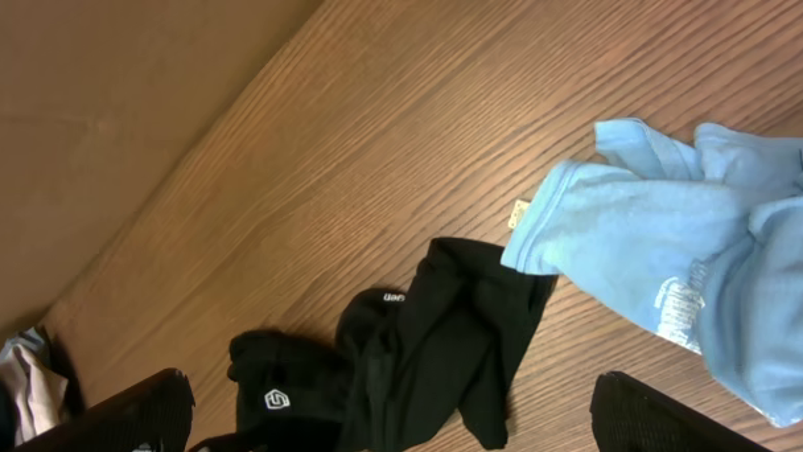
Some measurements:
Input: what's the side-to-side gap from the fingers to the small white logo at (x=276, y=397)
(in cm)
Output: Left by 12.1 centimeters.
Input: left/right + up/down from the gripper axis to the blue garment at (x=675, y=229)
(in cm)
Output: Right by 19.7 centimeters, down by 4.7 centimeters.
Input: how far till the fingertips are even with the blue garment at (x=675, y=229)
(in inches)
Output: About 7.9 inches.
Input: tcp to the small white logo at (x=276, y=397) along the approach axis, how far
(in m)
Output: About 0.263 meters.
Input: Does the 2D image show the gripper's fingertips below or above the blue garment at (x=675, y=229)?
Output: Below.
